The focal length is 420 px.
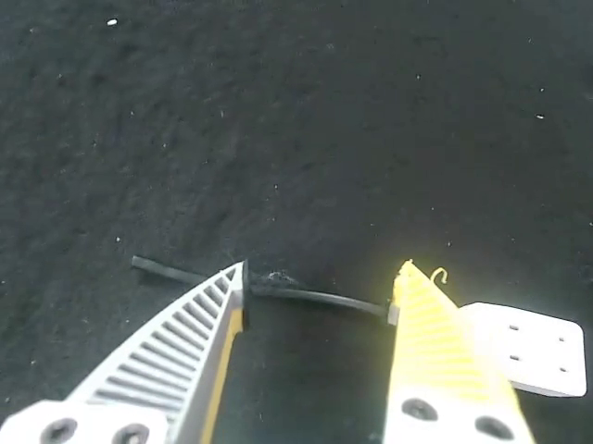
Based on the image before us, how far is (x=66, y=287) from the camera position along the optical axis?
0.559ft

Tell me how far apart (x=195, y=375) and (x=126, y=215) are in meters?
0.116

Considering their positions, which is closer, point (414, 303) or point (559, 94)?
point (414, 303)

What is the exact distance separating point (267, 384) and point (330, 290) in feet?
0.153

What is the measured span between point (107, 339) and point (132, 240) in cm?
4.1

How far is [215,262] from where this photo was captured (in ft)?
0.600

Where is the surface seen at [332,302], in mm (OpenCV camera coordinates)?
(20, 37, 183)

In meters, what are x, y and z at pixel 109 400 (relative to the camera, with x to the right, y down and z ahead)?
(-0.032, 0.034, 0.077)

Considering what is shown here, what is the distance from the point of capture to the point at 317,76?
0.758 feet

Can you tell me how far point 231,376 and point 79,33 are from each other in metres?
0.185

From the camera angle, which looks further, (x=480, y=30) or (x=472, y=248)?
(x=480, y=30)

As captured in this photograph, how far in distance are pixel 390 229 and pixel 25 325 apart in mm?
159

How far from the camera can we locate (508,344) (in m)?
0.171

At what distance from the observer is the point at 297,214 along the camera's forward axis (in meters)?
0.197

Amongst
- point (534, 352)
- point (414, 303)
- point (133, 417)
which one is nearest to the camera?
point (133, 417)

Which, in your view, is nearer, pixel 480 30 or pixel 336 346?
pixel 336 346

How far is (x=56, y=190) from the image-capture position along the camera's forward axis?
0.606 feet

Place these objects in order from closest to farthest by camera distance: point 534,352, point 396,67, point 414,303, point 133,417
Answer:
point 133,417
point 414,303
point 534,352
point 396,67

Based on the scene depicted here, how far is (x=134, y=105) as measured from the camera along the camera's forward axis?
0.206 meters

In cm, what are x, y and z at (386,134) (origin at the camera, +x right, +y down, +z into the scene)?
(5.4, -4.3, 22.3)

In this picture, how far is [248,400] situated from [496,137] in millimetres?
187

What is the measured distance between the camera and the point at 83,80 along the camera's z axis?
0.207 meters

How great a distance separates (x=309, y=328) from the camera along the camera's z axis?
178 millimetres
